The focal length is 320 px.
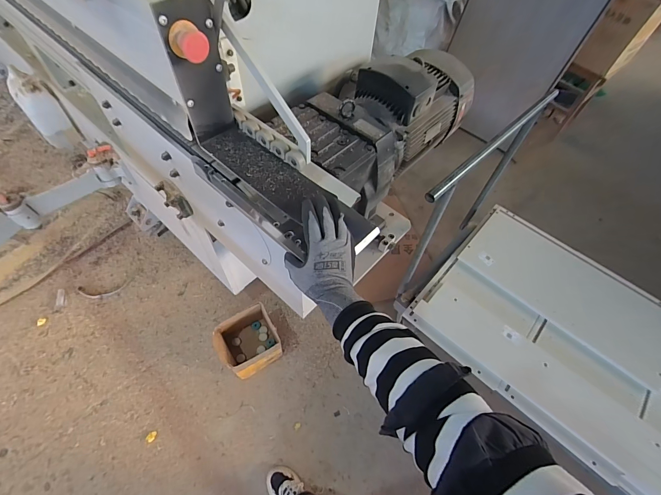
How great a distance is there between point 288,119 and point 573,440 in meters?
1.146

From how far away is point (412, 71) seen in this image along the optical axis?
30.04 inches

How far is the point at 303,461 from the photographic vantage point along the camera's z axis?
1117 millimetres

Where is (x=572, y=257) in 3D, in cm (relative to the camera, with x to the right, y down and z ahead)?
(105.3, 4.4, 138.7)

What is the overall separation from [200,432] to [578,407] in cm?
124.4

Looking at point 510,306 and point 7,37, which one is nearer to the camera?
point 510,306

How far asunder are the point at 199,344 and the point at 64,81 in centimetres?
111.5

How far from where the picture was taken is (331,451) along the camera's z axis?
3.734 feet

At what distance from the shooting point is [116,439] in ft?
3.642

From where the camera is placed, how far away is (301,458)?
3.678 ft

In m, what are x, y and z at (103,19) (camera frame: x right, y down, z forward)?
(-0.379, -0.381, 0.533)

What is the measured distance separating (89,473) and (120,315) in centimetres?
55.9

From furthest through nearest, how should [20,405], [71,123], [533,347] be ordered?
[71,123]
[20,405]
[533,347]

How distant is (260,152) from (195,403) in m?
1.047

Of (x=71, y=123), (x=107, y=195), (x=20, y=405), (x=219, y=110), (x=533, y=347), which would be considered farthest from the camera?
(x=107, y=195)

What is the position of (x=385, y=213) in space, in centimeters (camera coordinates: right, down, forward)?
(16.4, -10.1, 95.7)

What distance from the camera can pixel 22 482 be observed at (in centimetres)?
103.7

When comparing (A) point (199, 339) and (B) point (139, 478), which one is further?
(A) point (199, 339)

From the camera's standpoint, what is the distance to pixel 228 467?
1086 mm

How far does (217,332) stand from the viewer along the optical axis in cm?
118.9

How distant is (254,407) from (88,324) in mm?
786

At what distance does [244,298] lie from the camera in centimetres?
142.3

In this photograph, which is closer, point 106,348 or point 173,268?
point 106,348
